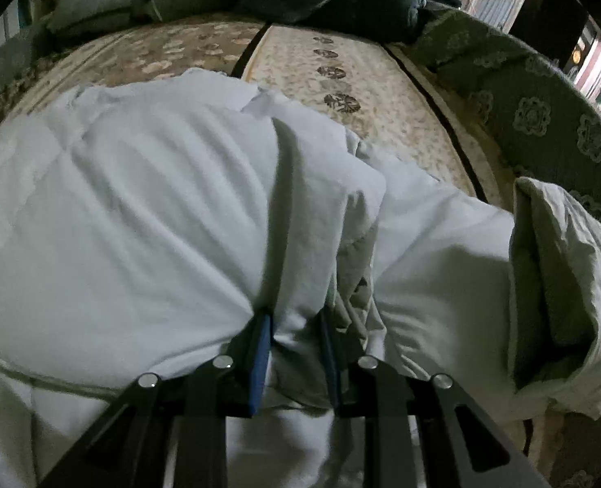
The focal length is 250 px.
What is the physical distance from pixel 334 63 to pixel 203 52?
0.221m

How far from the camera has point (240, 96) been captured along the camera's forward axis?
7.53 inches

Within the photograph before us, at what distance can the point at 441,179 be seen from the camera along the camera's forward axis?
23.9 cm

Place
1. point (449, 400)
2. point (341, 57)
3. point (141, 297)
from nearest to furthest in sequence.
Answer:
point (449, 400) < point (141, 297) < point (341, 57)

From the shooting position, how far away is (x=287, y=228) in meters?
0.114

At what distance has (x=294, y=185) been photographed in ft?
0.372

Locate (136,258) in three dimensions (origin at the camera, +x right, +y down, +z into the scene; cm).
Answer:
(-7.2, 0.6, 9.4)

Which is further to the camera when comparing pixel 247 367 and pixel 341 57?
pixel 341 57

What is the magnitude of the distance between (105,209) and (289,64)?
14.02 inches

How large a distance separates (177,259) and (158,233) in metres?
0.014

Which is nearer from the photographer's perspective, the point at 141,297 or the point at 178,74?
the point at 141,297

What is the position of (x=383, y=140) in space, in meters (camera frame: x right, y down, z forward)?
(0.092, -0.115, 0.251)

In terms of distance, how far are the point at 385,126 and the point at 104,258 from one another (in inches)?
11.77

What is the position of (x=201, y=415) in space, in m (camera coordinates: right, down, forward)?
(-0.026, 0.045, 0.051)

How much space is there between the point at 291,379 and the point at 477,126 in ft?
1.442

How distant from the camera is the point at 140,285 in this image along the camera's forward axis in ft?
0.307

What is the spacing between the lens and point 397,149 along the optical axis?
0.248m

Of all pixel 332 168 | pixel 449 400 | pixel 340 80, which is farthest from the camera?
pixel 340 80

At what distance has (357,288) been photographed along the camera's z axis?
0.119 metres

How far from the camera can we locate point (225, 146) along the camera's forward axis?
0.112m

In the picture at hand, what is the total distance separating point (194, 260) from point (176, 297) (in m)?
0.018

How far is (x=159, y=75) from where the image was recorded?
0.801 ft

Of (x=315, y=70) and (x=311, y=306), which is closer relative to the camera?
(x=311, y=306)
